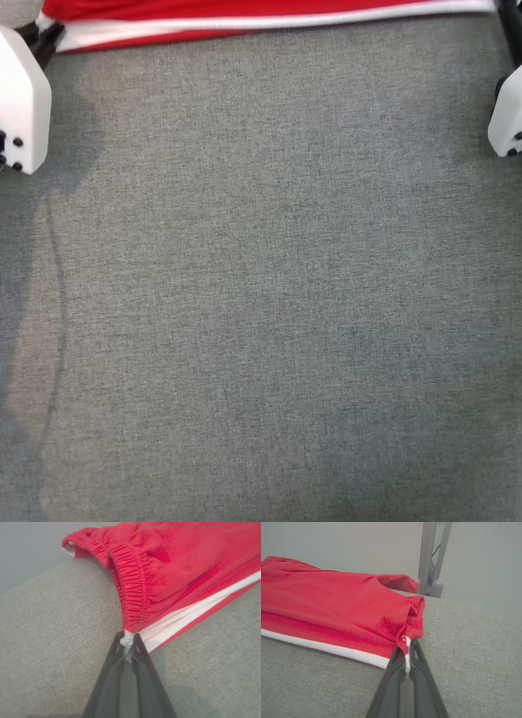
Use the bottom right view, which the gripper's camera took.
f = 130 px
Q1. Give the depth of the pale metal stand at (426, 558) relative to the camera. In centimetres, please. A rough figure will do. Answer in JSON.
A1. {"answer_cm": 38}

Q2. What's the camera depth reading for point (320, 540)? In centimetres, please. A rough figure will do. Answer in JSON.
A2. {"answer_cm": 44}

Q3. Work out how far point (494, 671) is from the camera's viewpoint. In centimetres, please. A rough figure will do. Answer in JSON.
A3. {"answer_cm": 13}

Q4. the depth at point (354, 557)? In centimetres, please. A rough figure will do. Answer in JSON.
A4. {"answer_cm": 44}

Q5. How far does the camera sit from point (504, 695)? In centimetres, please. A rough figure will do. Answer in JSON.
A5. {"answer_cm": 11}

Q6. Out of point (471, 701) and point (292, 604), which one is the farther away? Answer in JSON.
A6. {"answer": "point (292, 604)"}

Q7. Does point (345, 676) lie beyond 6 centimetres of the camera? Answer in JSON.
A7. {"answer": true}

